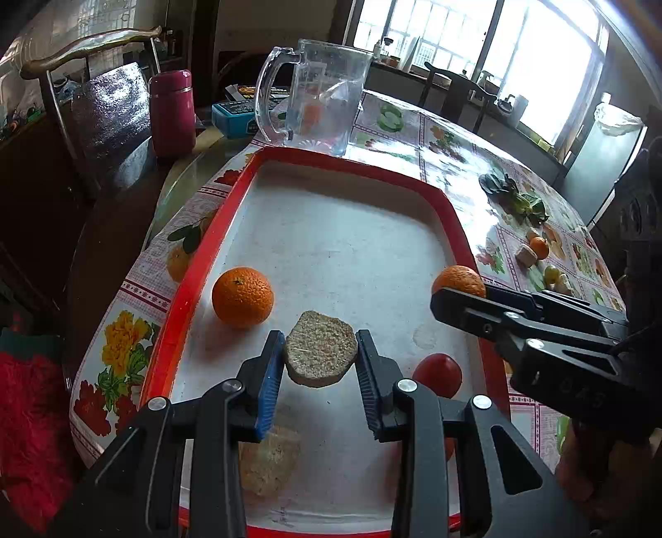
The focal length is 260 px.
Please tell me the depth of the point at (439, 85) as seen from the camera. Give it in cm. 106.1
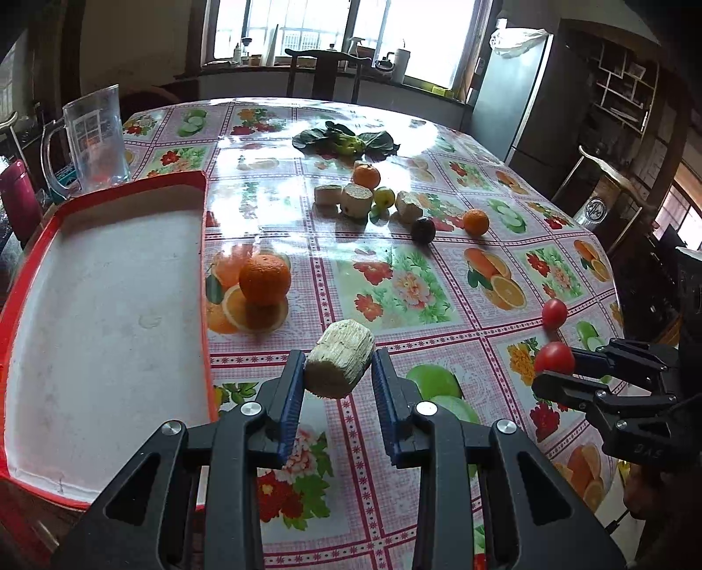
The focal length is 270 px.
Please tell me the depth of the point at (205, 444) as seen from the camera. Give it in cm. 6.4
